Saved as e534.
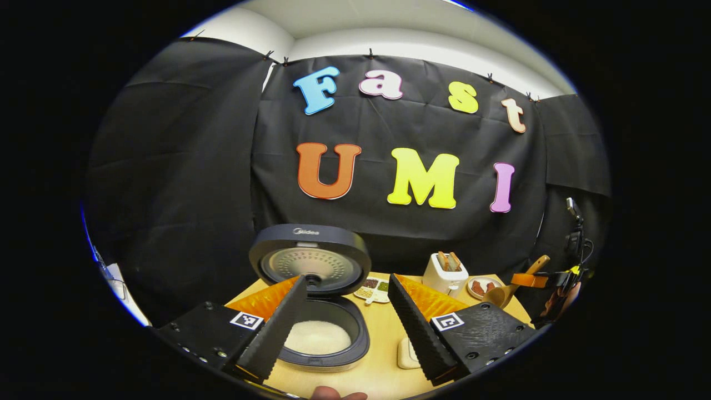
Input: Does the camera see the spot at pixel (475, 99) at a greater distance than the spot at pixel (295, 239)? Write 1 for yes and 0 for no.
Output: 1
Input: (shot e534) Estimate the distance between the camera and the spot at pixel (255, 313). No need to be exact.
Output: 0.07 metres
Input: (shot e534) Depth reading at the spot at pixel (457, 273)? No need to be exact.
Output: 0.48 metres
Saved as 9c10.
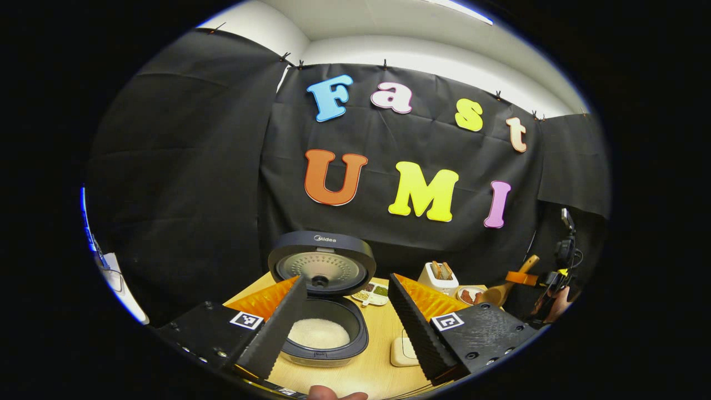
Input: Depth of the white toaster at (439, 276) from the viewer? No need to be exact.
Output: 0.54 metres
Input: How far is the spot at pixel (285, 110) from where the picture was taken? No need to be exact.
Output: 0.82 metres
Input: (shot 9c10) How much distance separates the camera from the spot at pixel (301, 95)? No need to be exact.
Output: 0.82 metres
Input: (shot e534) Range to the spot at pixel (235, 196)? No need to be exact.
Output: 0.73 metres
